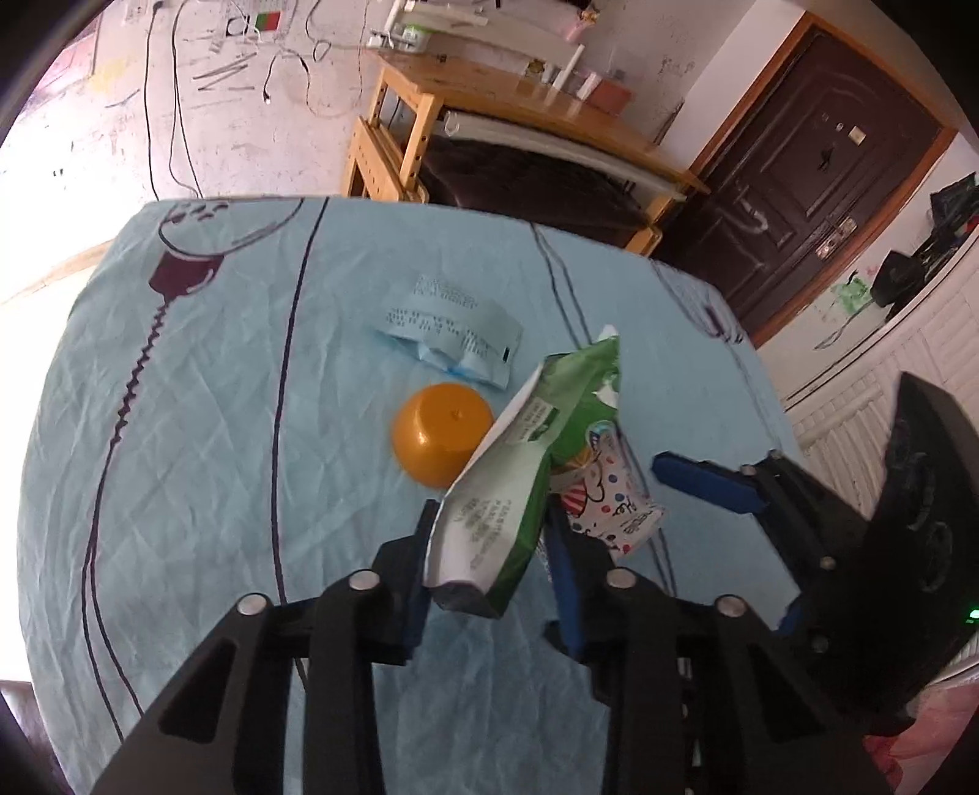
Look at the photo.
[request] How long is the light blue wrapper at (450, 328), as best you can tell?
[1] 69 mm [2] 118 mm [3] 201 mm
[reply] 1
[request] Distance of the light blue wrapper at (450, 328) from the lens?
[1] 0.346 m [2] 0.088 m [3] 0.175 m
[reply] 3
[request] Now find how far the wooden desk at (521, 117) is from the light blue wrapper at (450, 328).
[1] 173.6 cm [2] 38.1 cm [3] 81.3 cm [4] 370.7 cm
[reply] 3
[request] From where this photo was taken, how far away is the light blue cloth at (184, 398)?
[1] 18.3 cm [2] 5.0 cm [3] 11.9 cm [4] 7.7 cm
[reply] 3
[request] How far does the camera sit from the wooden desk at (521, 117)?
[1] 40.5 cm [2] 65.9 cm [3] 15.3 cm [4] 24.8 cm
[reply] 2
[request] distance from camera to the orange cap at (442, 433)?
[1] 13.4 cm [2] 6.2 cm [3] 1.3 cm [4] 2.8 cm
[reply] 1
